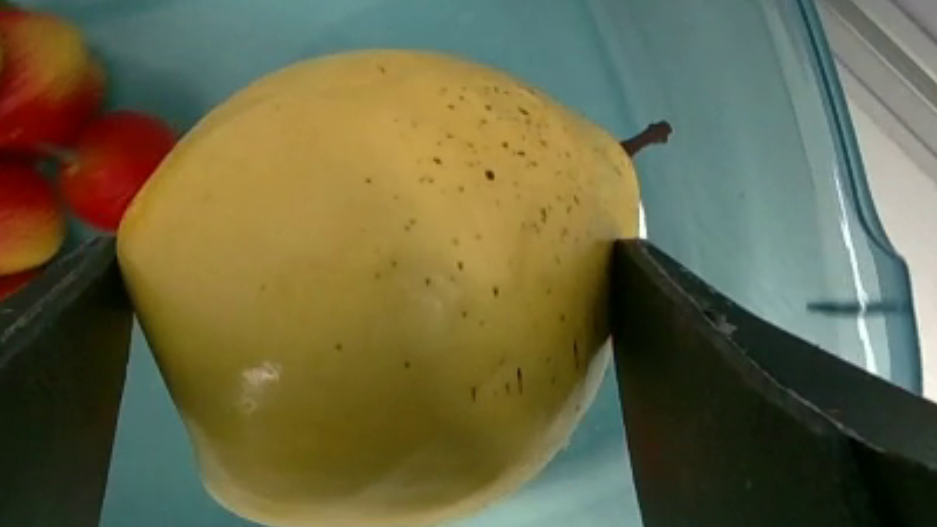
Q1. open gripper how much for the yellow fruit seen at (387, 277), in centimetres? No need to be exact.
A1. 8 cm, roughly.

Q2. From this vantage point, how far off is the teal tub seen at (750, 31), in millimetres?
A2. I'd say 213 mm.

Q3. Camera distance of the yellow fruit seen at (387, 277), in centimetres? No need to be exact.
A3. About 11 cm.

